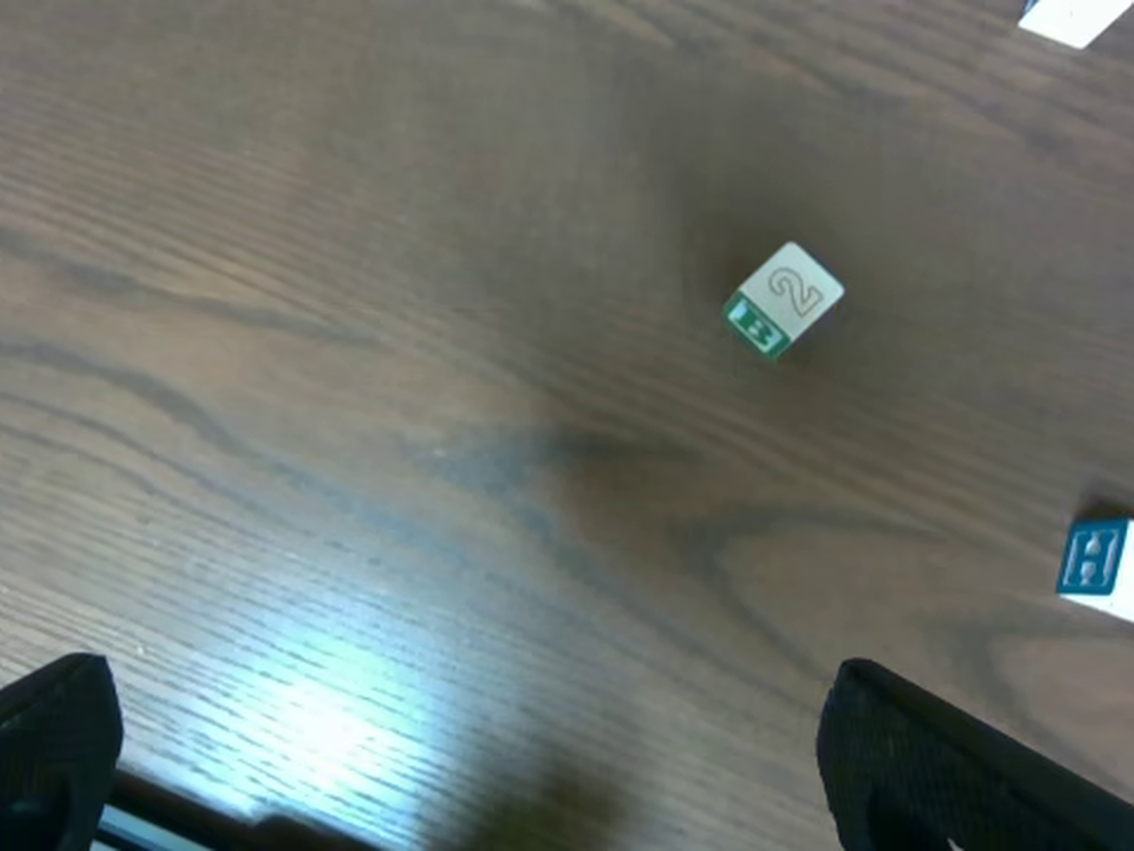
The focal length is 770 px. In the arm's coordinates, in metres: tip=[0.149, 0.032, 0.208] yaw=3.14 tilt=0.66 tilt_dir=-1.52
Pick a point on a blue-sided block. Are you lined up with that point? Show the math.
Blue-sided block: at (1099, 535)
Where the gripper would land if lowered straight down: (479, 617)
Error right in the image ≈ 0.236 m
Error up in the image ≈ 0.033 m
Image right, in the arm's axes = (cos(yaw), sin(yaw)) = (cos(3.14), sin(3.14)) = (-1.000, 0.002)
Image up, in the arm's axes = (-sin(yaw), cos(yaw)) = (-0.002, -1.000)
Move = error right × image right + error up × image up = 0.236 × (-1.000, 0.002) + 0.033 × (-0.002, -1.000) = (-0.236, -0.033) m
Goal = tip + move = (0.149, 0.032) + (-0.236, -0.033) = (-0.087, -0.001) m
Distance to move = √((-0.236)² + (-0.033)²) = 0.238 m
Lined up (within 0.02 m)? 0.238 ≥ 0.02, so no
